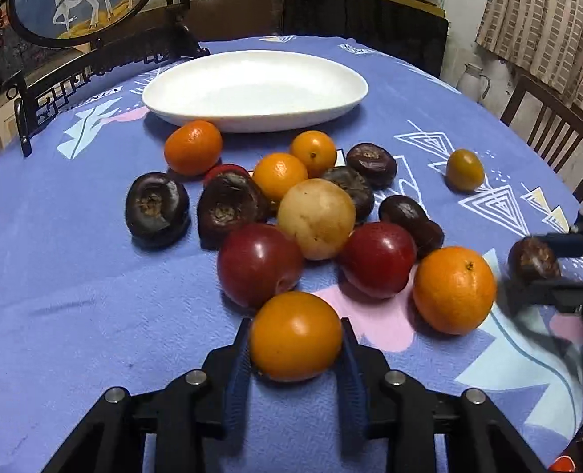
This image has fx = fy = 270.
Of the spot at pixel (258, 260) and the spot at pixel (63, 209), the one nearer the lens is the spot at pixel (258, 260).
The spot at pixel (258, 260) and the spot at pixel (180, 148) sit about 11.5 cm from each other.
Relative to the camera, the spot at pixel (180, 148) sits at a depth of 17.5 cm.
